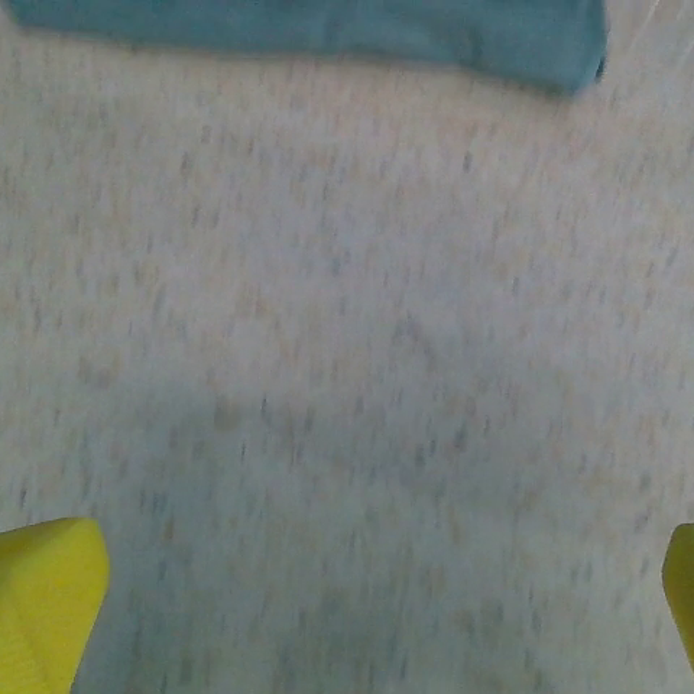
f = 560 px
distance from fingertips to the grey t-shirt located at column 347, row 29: 223 mm
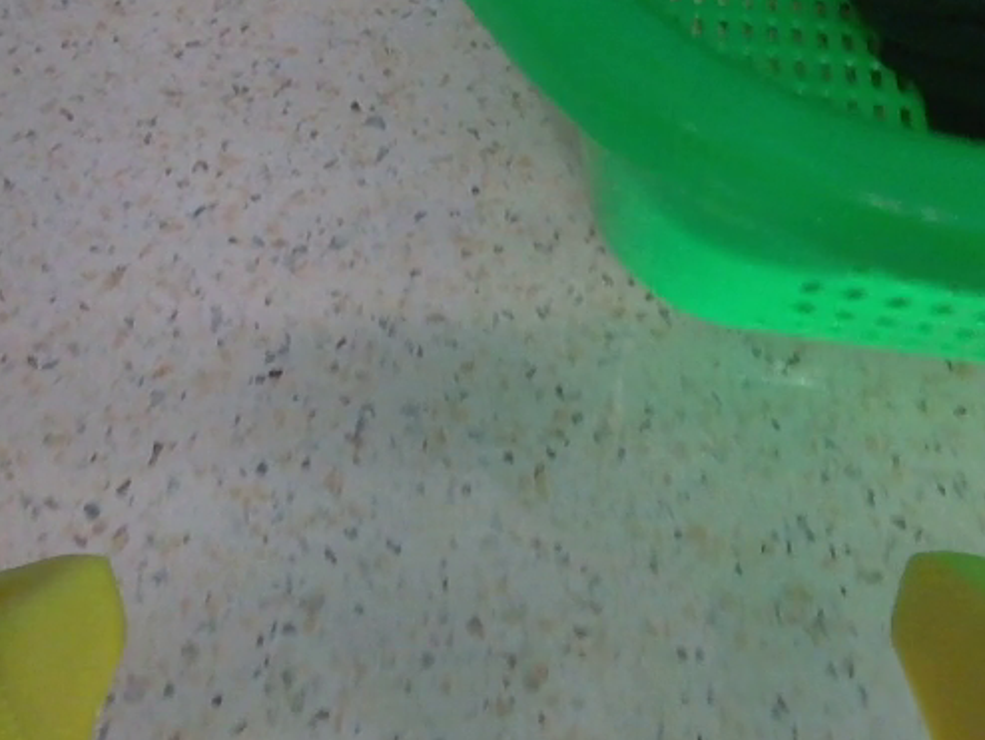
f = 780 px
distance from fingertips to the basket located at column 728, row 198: 53 mm
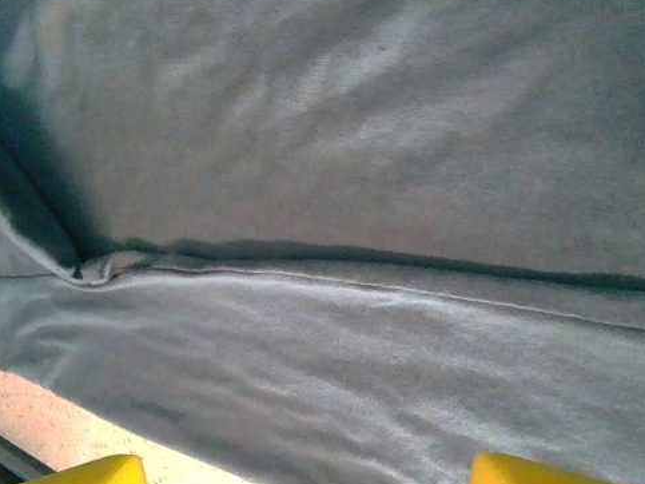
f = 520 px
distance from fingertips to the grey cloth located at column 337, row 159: 127 mm
